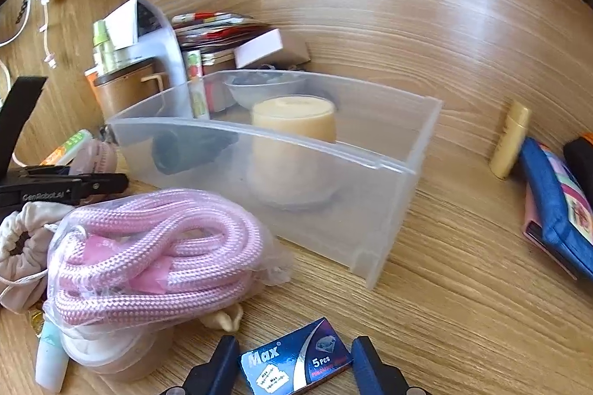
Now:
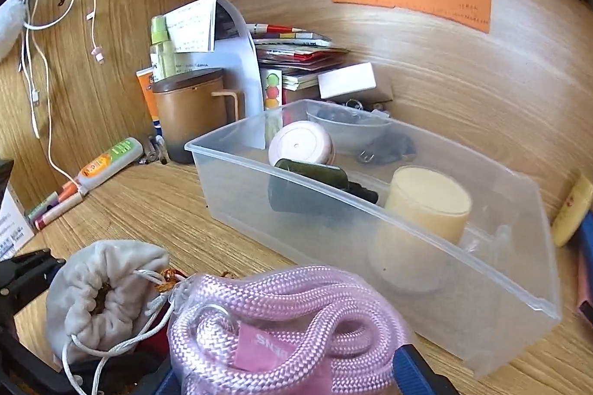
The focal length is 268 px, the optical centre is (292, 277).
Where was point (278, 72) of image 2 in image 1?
[197, 52]
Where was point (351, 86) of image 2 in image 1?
[261, 52]
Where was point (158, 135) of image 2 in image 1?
[106, 125]
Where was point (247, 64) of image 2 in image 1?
[170, 49]
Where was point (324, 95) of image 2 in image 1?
[239, 65]
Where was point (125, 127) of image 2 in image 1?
[79, 122]
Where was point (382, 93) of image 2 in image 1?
[295, 55]
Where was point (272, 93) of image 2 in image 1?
[193, 71]
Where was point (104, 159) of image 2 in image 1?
[59, 151]
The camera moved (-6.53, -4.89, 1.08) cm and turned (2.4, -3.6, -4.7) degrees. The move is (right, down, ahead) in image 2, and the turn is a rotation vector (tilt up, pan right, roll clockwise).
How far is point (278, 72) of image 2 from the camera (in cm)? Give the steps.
Same point in image 1: (197, 52)
Lens distortion: too large to triangulate
Depth ≈ 23.7 cm
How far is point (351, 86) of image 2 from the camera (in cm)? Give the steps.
Same point in image 1: (261, 52)
Lens distortion: too large to triangulate
Depth ≈ 24.0 cm
